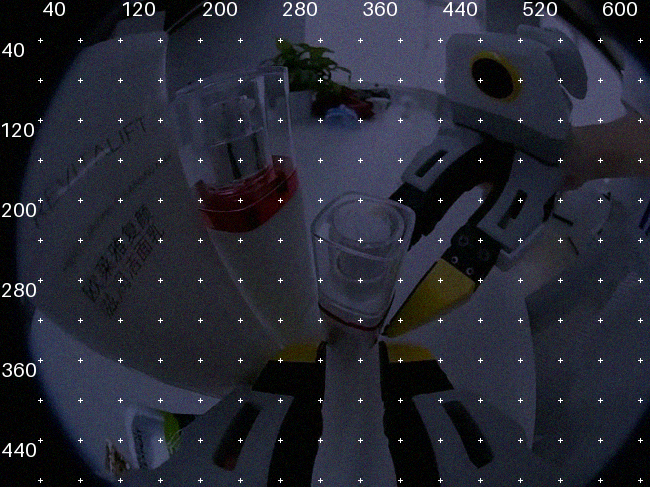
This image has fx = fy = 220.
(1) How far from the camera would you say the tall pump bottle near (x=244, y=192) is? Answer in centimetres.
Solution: 6.0
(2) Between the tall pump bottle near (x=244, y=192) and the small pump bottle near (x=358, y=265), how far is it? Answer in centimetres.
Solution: 4.2
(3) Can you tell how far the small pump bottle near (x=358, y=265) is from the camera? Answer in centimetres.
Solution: 6.2
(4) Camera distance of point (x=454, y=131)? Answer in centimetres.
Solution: 11.1
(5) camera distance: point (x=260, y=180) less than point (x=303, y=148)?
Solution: yes
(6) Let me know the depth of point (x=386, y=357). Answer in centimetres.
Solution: 9.0
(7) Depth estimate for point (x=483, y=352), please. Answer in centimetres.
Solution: 14.1
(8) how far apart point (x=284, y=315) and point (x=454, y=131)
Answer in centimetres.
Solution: 14.9
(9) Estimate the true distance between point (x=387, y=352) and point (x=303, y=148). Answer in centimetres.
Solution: 47.5
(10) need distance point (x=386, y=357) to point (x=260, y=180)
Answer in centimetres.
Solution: 9.1
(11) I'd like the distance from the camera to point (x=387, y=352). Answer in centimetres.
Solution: 9.4
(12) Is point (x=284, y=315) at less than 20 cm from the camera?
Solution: yes
